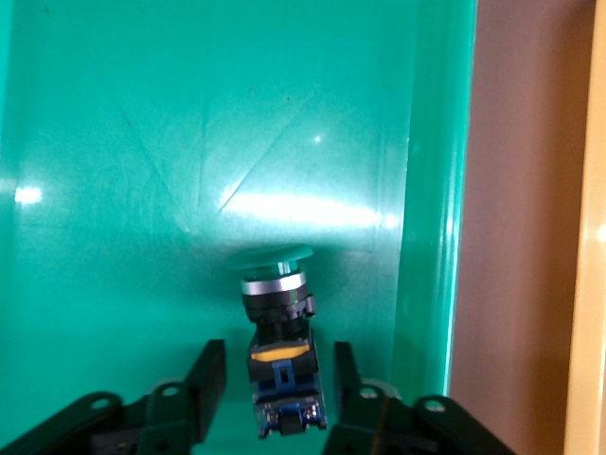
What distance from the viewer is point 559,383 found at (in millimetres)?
183

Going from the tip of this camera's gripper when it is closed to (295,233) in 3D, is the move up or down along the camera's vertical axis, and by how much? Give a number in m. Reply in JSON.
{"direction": "up", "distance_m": 0.057}

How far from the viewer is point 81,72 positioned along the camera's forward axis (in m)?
0.190

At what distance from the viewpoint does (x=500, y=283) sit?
18.6 cm

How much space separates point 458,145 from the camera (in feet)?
0.550

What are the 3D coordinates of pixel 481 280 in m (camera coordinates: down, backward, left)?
(0.026, -0.186, -0.090)

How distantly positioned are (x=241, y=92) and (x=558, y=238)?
0.586 ft

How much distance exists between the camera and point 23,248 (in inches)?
7.39

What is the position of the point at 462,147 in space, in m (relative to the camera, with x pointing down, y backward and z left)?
(-0.037, -0.167, -0.072)

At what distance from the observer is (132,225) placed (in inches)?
7.40

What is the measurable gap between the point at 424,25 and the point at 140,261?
0.190 metres

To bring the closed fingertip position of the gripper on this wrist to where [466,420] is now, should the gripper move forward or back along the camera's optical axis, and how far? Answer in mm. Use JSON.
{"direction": "back", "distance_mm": 63}

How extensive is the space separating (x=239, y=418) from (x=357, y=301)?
0.085 meters

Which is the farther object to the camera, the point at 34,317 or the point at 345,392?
the point at 34,317

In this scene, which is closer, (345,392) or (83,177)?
(345,392)

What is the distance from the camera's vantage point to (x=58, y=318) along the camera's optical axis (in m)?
0.187

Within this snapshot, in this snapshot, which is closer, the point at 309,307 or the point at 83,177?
the point at 309,307

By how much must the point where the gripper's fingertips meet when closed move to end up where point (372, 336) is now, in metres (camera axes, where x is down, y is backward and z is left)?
(-0.005, -0.022, -0.045)

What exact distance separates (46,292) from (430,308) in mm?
193

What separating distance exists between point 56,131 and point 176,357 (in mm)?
133

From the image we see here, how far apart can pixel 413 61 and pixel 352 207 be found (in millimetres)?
83

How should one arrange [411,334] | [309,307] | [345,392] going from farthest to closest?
[411,334]
[309,307]
[345,392]

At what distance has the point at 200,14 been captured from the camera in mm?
191

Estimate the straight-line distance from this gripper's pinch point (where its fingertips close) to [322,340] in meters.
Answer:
0.030

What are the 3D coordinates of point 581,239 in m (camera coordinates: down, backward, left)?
(0.005, -0.160, -0.122)

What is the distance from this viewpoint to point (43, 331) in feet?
0.612

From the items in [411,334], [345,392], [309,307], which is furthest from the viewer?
[411,334]
